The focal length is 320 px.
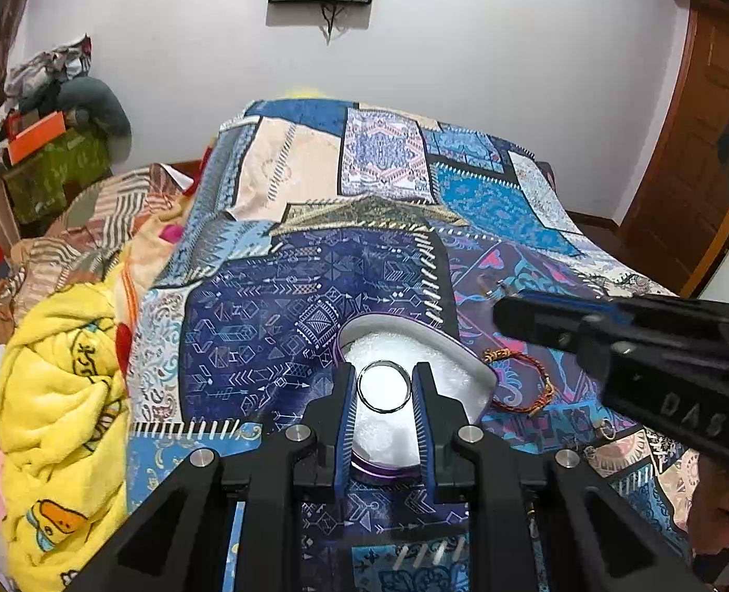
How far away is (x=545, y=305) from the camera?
0.370 ft

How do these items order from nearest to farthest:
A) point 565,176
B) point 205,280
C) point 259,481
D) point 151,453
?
point 259,481, point 151,453, point 205,280, point 565,176

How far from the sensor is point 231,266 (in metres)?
0.252

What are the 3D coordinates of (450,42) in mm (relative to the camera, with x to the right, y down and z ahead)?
(342, -1076, 1000)

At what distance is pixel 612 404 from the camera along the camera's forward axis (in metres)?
0.059

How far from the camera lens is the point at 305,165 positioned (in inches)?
20.21

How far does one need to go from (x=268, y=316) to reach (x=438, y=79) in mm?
1372

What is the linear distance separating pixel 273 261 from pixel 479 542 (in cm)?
24.0

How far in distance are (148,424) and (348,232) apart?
9.33 inches

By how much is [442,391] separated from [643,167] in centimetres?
227.8

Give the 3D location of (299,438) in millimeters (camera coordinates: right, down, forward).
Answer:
(-18, 38, 78)

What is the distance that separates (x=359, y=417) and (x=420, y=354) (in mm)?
57

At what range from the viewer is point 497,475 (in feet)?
0.197

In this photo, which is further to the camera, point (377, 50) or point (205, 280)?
point (377, 50)

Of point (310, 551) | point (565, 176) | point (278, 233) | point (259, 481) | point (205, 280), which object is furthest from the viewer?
point (565, 176)

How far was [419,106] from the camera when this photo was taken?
122.1cm

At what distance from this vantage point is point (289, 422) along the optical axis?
0.181 m

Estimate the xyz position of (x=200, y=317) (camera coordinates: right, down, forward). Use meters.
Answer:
(-0.123, 0.016, 0.217)

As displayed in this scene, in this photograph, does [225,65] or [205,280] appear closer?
[205,280]

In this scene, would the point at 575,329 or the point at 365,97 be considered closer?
the point at 575,329

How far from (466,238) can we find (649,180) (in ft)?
6.832

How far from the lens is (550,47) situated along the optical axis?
3.160 feet

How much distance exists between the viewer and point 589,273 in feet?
1.117
